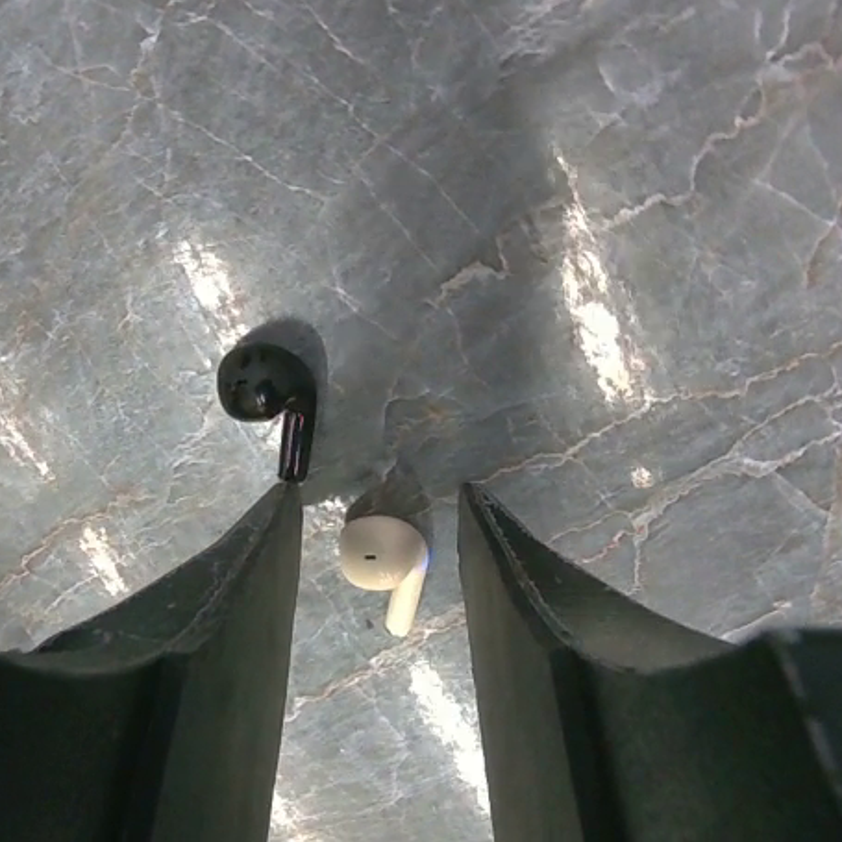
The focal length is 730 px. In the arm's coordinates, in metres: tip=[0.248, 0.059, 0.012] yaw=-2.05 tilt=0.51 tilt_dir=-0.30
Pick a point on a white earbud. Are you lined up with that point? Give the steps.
White earbud: at (382, 548)
Spot straight below the gripper: (381, 492)
Gap right in the image ≈ 0.001 m
Gap up in the image ≈ -0.008 m
Image right, in the arm's axes = (cos(yaw), sin(yaw)) = (cos(-2.05), sin(-2.05)) = (-0.461, -0.887)
Image up, in the arm's axes = (-sin(yaw), cos(yaw)) = (0.887, -0.461)
Move = gap right × image right + gap up × image up = 0.001 × (-0.461, -0.887) + (-0.008) × (0.887, -0.461) = (-0.008, 0.003) m
Goal = tip + move = (0.248, 0.059) + (-0.008, 0.003) = (0.240, 0.062) m
Distance to move = √((-0.008)² + 0.003²) = 0.009 m
Lined up (within 0.02 m)? 0.009 < 0.02, so yes
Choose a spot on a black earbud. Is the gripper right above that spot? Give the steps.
Black earbud: at (263, 382)
Spot straight below the gripper: (381, 492)
Gap right in the image ≈ -0.020 m
Gap up in the image ≈ 0.028 m
Image right, in the arm's axes = (cos(yaw), sin(yaw)) = (cos(-2.05), sin(-2.05)) = (-0.461, -0.887)
Image up, in the arm's axes = (-sin(yaw), cos(yaw)) = (0.887, -0.461)
Move = gap right × image right + gap up × image up = -0.020 × (-0.461, -0.887) + 0.028 × (0.887, -0.461) = (0.034, 0.005) m
Goal = tip + move = (0.248, 0.059) + (0.034, 0.005) = (0.282, 0.064) m
Distance to move = √(0.034² + 0.005²) = 0.034 m
Lined up (within 0.02 m)? 0.034 ≥ 0.02, so no
